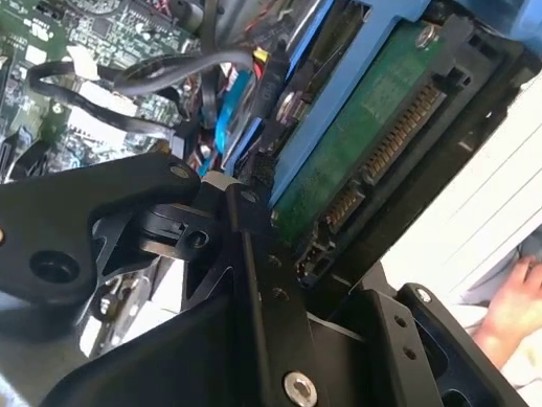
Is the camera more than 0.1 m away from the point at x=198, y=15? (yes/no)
yes
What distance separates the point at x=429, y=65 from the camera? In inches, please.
around 3.5 in
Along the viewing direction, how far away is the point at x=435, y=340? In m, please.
around 0.106 m
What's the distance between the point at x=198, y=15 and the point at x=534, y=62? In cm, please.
around 28.2 cm
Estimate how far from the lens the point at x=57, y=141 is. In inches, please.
around 13.9 in
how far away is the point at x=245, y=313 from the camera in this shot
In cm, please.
around 7.6 cm
